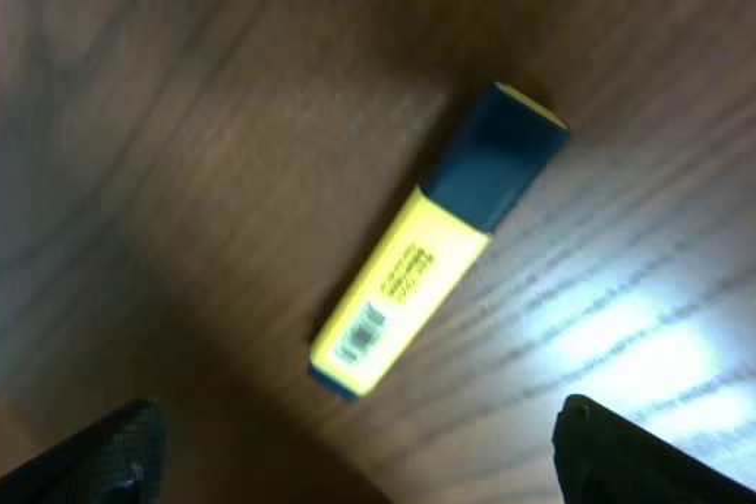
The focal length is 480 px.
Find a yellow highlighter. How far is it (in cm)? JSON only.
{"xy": [513, 134], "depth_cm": 11.6}
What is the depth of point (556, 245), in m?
0.140
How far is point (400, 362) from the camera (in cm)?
17.4
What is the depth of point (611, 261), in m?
0.137
